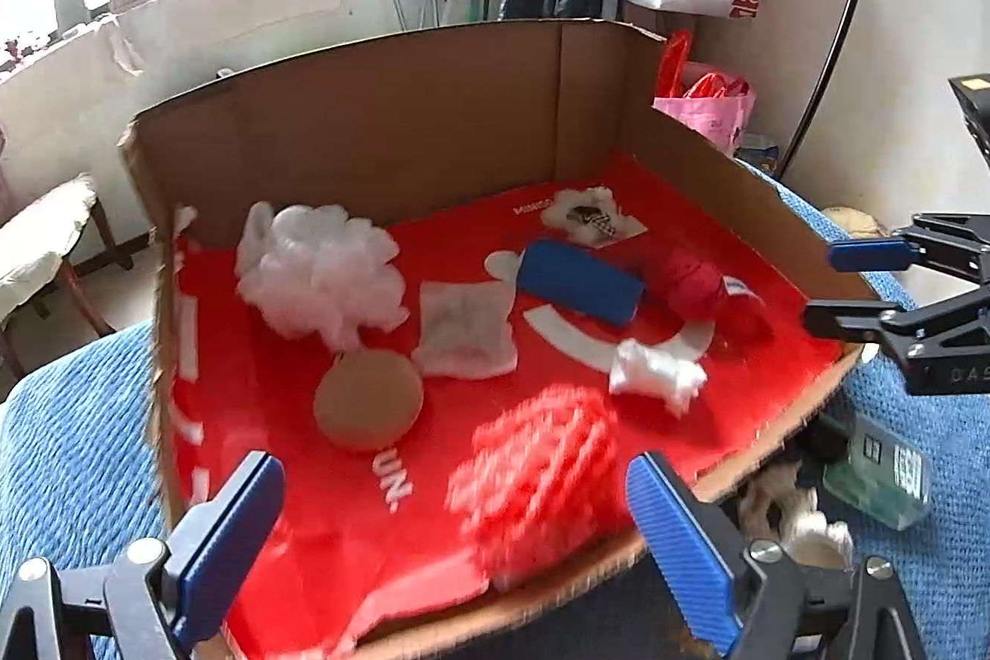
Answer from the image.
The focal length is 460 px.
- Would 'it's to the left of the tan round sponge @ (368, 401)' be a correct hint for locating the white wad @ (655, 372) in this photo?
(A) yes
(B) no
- B
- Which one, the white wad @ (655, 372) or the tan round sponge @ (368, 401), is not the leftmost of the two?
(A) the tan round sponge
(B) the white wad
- B
